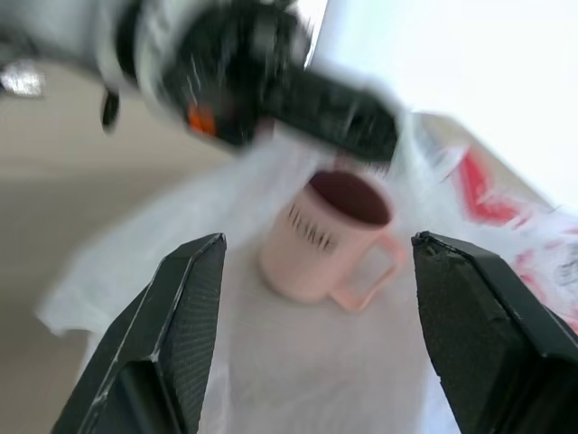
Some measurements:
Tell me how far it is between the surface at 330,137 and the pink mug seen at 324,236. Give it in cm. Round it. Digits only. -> 13
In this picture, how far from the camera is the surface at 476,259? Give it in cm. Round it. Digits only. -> 7
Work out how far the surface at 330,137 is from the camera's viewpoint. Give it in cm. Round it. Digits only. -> 13
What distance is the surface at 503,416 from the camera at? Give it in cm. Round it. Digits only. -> 6
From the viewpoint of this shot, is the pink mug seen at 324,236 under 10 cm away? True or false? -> false
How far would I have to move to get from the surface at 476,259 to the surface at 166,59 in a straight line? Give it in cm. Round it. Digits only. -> 11
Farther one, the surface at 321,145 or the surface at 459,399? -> surface at 321,145
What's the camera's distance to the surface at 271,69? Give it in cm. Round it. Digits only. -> 14
